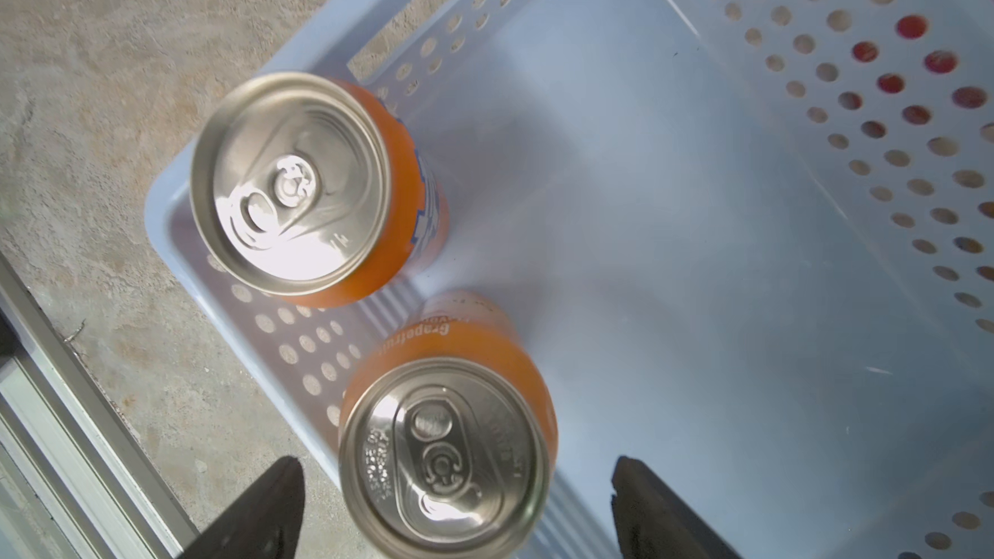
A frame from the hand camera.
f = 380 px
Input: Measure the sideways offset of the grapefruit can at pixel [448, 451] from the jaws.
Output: Left by 3 millimeters
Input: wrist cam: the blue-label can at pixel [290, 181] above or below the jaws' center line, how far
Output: Up by 60 millimeters
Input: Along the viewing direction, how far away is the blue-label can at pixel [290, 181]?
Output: About 101 millimeters
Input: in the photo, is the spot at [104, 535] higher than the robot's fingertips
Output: No
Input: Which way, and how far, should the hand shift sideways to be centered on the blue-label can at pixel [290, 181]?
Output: Left by 45 millimeters
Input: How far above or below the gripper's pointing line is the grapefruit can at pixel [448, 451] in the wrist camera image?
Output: Up by 2 millimeters
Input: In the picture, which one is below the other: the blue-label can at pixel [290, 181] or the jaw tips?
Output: The jaw tips
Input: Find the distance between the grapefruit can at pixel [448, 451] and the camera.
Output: About 98 millimeters
